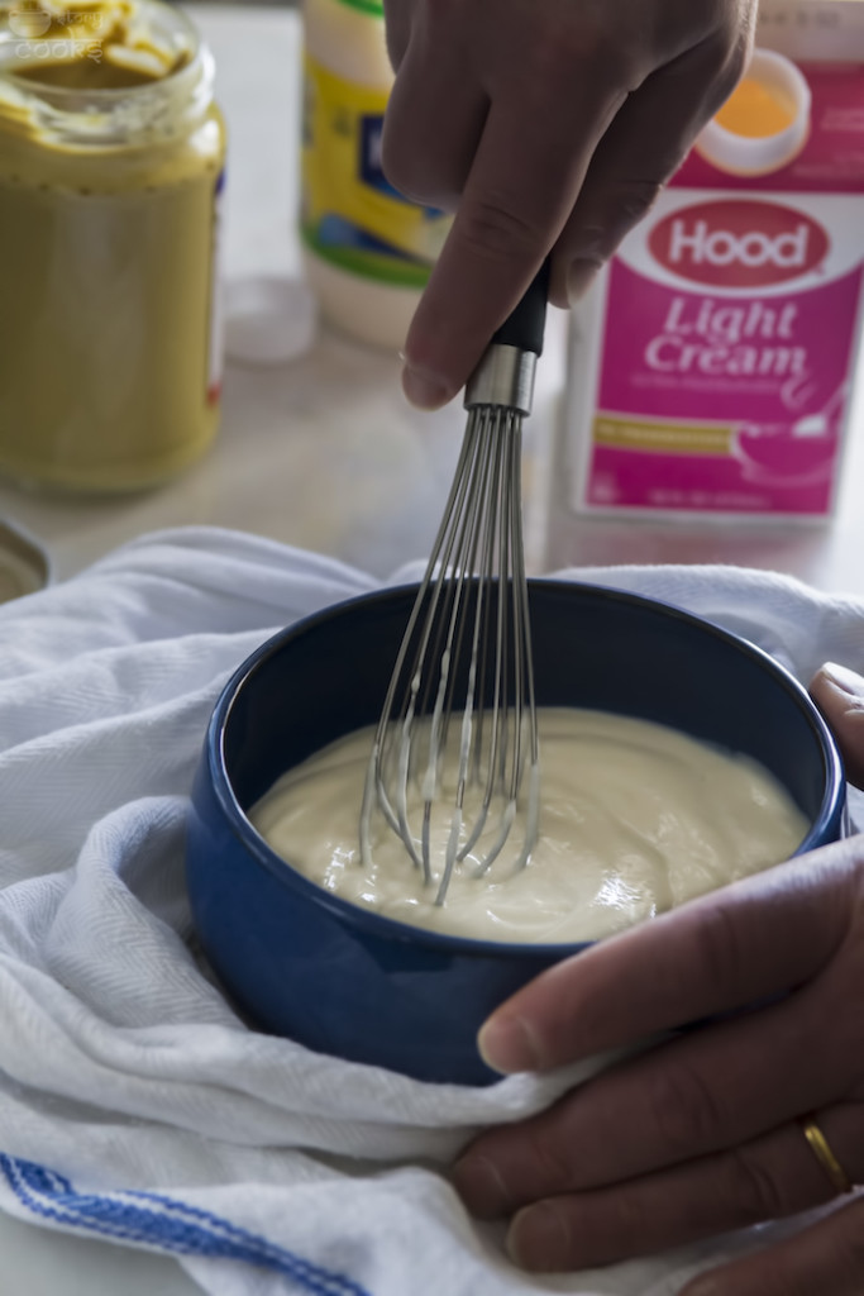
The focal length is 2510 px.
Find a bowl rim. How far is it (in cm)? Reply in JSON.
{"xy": [448, 939], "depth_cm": 51.9}
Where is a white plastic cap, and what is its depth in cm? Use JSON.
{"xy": [268, 320], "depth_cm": 90.9}
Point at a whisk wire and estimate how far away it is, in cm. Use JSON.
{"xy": [469, 646], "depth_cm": 65.1}
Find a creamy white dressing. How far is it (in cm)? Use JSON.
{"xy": [585, 848], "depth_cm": 59.8}
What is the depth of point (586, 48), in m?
0.569
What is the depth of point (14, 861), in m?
0.622
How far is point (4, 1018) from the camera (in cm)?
55.7
